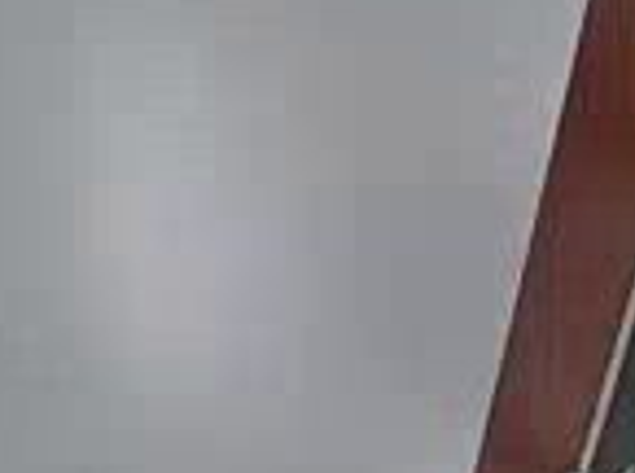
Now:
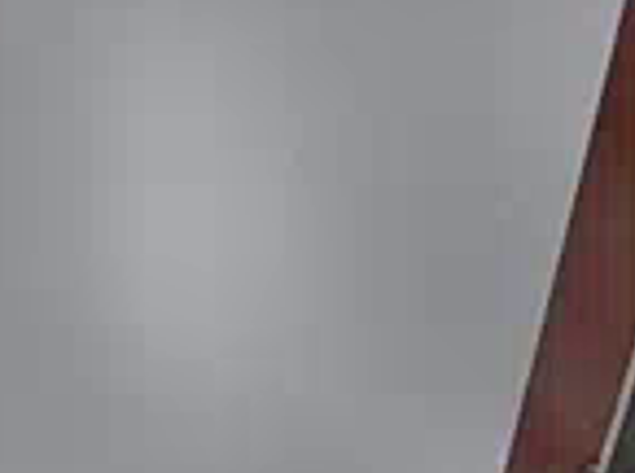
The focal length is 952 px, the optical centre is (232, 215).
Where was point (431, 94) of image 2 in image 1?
[393, 93]
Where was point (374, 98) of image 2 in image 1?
[336, 97]
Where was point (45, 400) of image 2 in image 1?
[6, 398]
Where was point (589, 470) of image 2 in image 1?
out of view
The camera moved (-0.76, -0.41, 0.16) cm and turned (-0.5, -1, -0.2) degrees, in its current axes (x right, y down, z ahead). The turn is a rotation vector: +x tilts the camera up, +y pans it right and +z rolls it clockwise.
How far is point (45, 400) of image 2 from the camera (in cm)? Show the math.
Match in image 1: (6, 398)
Lens distortion: small
Corrected for the turn = (6, 398) rotated by (0.5, 1, 0.2) degrees = (23, 388)
Disparity in x = 23 - 45 = -22 px
Pixels from centre = 23 - 232 = -209 px
Depth = (focal length * move right - pixels from centre * move ahead) / disparity = (952 * (-0.76) - (-209) * 0.16) / (-22) = (-723.52 - (-33.44)) / (-22) = -690.08 / (-22) = 31.4 cm
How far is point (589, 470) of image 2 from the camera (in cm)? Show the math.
Match in image 1: out of view, so can't triangulate
Depth by eye: about 353.5 cm
